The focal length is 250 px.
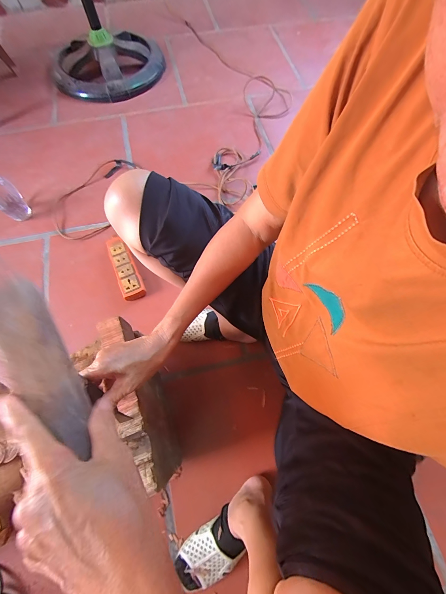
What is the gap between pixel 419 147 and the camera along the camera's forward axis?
17.0 centimetres

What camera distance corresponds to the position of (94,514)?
15.6cm

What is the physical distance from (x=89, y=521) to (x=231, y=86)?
1.425m

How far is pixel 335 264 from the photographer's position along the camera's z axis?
0.820 feet

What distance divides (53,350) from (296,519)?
0.288 metres

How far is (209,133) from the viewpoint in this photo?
94.5 centimetres

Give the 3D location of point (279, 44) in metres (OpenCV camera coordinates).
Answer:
(0.268, -1.199, 1.195)

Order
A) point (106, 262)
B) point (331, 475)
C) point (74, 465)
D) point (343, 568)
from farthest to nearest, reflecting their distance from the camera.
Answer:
point (106, 262)
point (331, 475)
point (343, 568)
point (74, 465)

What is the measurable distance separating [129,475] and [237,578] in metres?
0.552

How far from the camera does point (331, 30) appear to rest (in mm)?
1251

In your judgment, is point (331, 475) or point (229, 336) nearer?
point (331, 475)

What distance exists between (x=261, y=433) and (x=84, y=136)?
1.203 metres

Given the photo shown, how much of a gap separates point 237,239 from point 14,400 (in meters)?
0.303

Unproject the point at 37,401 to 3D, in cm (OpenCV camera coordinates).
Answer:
(-15.6, 8.8, 21.2)

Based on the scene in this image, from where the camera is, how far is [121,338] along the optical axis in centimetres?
45.1

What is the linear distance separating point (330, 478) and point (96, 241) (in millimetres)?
813

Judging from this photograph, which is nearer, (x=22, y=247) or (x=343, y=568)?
(x=343, y=568)

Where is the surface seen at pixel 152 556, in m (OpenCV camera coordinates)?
(-0.042, 0.154, 0.149)

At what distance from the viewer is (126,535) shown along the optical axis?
0.503 feet

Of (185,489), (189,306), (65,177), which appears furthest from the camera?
(65,177)

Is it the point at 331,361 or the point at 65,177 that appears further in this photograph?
the point at 65,177

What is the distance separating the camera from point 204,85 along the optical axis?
3.498 ft

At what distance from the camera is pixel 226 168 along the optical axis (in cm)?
87.4
